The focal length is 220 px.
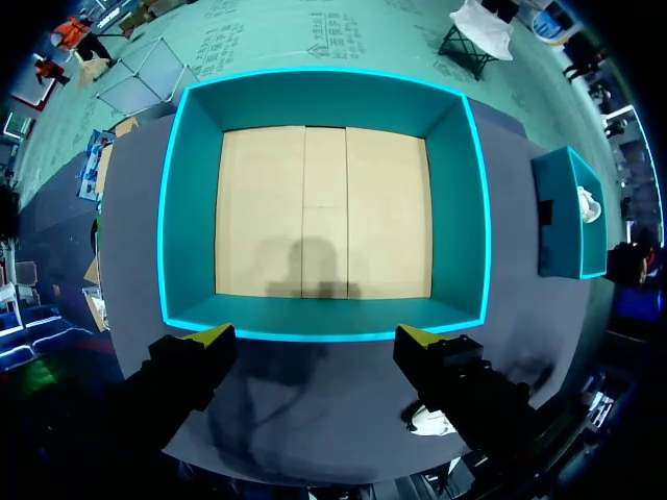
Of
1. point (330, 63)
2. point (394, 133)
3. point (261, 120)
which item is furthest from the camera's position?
point (330, 63)

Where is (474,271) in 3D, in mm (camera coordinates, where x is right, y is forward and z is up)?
(182, 224, -27)

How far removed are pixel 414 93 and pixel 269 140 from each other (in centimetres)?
23.4

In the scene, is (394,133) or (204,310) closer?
(204,310)

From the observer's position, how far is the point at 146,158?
0.317 metres

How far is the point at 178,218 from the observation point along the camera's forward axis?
221 mm

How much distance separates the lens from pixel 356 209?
332 millimetres

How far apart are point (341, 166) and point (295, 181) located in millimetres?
76

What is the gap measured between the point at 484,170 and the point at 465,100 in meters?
0.104

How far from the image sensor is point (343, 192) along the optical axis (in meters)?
0.331

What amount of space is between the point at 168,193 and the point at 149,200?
0.211 m

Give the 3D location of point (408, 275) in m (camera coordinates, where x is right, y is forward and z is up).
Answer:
(0.133, 0.337, -0.042)

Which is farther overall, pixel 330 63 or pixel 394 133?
pixel 330 63

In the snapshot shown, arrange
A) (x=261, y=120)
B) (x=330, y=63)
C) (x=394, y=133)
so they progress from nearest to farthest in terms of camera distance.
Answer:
(x=261, y=120) → (x=394, y=133) → (x=330, y=63)

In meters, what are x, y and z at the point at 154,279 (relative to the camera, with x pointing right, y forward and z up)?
(-0.325, 0.325, -0.058)

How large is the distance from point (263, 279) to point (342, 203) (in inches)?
6.64

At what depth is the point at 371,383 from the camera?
0.344 metres

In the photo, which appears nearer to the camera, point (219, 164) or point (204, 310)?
point (204, 310)

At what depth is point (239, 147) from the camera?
1.056ft

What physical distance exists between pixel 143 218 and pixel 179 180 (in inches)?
8.35

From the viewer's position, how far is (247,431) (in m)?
0.339

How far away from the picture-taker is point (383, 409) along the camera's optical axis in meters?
0.347

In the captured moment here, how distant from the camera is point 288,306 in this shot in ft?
0.933
